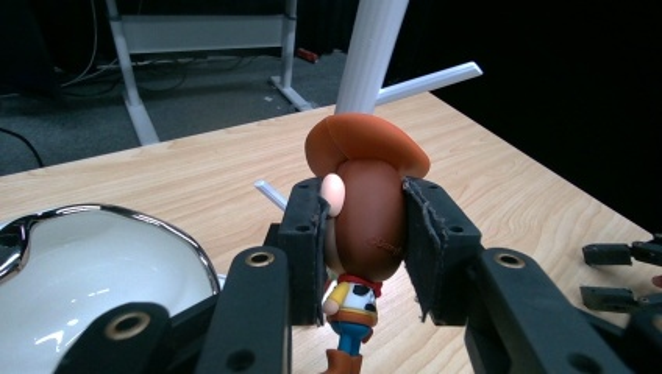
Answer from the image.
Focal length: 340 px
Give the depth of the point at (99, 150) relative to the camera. About 53.3 in
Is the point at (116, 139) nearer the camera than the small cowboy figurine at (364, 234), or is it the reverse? The small cowboy figurine at (364, 234)
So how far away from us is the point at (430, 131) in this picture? About 21.2 in
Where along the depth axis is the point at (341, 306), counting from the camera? About 3.4 in
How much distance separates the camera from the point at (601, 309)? About 12.6 in
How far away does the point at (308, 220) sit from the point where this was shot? About 3.2 in
